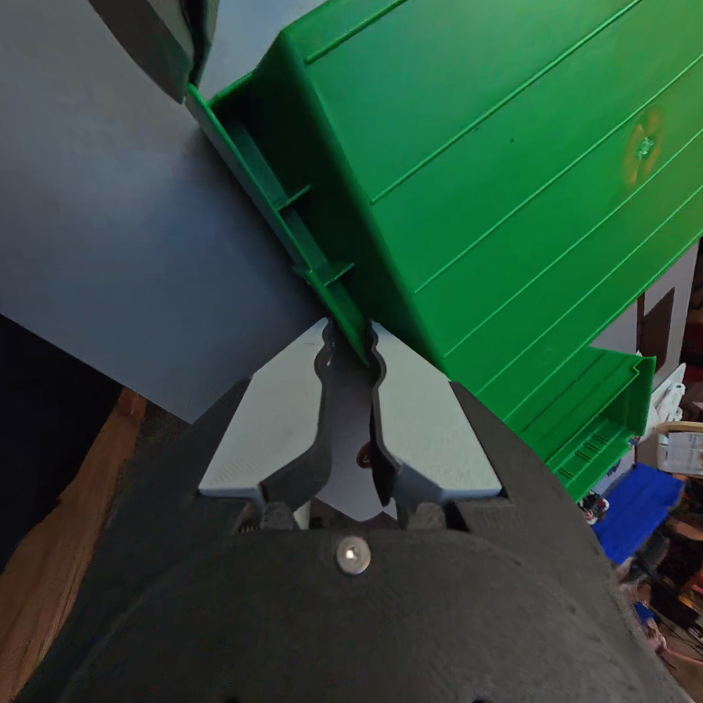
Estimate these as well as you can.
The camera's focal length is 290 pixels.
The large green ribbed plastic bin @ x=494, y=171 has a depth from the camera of 0.117 m.
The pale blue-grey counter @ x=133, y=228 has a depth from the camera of 0.146 m.
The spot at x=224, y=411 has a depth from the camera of 0.083 m.
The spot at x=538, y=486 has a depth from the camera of 0.065 m.
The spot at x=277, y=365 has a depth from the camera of 0.101 m.
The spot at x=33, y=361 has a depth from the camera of 0.208 m.
